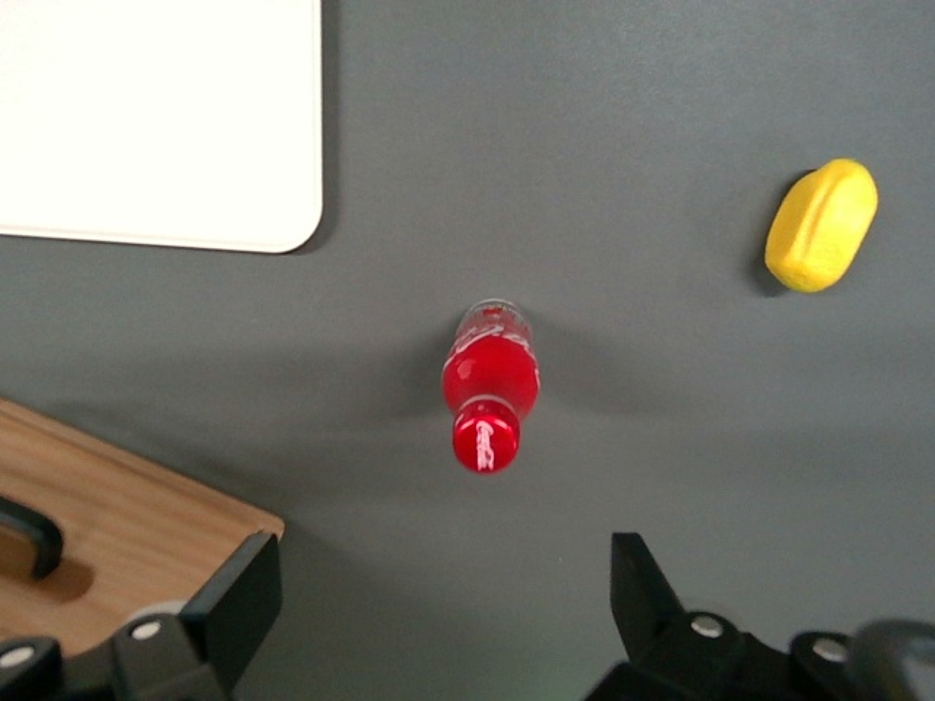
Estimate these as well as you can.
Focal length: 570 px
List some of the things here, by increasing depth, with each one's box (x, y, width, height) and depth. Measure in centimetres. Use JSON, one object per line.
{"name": "red bottle", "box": [443, 299, 96, 174], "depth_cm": 27.0}
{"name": "white rectangular board", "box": [0, 0, 323, 253], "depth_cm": 36.6}
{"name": "wooden box lid", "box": [0, 399, 285, 257], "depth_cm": 36.8}

